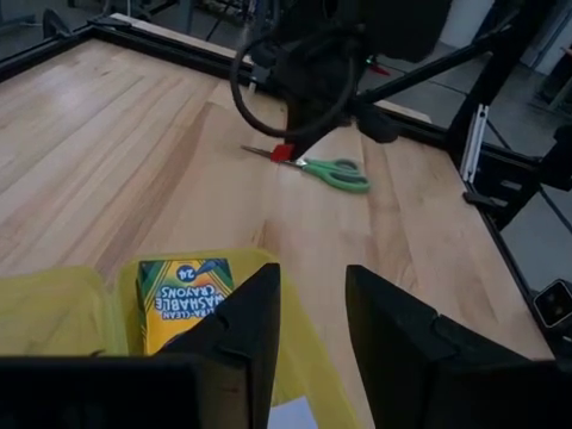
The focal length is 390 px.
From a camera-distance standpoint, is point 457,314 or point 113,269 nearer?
point 113,269

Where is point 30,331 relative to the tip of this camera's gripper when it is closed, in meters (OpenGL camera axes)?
(-0.188, -0.062, -0.155)

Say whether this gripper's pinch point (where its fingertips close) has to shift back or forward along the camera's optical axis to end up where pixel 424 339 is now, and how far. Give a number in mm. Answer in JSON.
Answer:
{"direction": "back", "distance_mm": 44}

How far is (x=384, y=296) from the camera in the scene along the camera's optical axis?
84mm

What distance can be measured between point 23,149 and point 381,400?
46.5 centimetres

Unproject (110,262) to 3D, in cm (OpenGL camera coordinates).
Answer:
(-15.3, -4.2, -33.3)

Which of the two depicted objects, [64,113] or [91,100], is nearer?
[64,113]

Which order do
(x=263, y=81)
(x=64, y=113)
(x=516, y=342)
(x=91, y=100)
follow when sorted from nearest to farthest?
(x=516, y=342) → (x=64, y=113) → (x=91, y=100) → (x=263, y=81)

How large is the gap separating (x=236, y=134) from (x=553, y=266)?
2512 mm

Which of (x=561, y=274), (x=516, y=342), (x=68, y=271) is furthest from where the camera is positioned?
(x=561, y=274)

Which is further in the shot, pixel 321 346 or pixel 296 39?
pixel 296 39

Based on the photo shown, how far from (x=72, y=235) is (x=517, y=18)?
28.45 inches

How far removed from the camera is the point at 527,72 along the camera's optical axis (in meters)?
5.282

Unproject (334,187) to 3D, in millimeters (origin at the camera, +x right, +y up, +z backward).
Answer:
(68, 38, -544)

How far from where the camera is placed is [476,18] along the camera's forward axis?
4596 mm

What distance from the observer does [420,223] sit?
1.767ft

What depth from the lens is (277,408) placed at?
0.883 ft

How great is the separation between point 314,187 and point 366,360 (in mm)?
447

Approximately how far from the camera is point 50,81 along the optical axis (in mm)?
538

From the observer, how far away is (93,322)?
0.284 m

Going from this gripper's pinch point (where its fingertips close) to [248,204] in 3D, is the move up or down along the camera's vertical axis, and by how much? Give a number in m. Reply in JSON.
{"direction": "up", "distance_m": 0.032}

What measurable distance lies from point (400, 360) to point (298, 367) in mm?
258

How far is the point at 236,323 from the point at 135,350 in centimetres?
23.0

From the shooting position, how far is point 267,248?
1.337ft

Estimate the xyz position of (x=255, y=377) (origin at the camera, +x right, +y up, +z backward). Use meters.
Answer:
(-0.005, -0.026, -0.062)

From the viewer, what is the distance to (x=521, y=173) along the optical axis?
793 millimetres

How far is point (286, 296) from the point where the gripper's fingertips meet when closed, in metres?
0.262
